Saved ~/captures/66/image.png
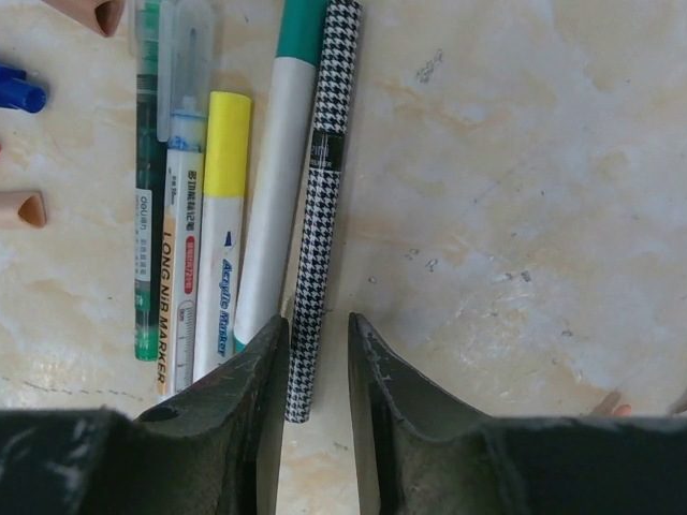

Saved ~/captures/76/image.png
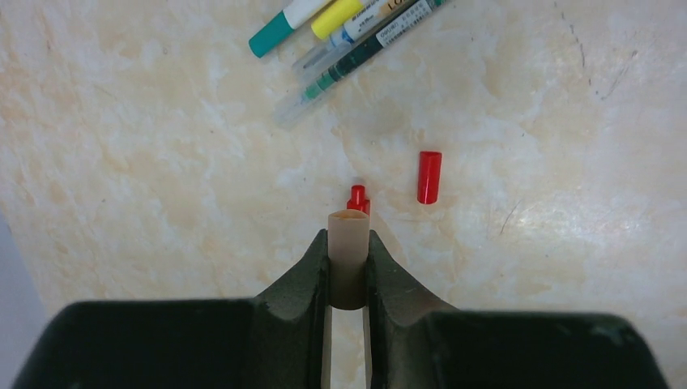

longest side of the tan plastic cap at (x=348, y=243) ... 1.3 inches
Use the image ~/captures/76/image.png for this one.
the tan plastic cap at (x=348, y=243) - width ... 0.4 inches
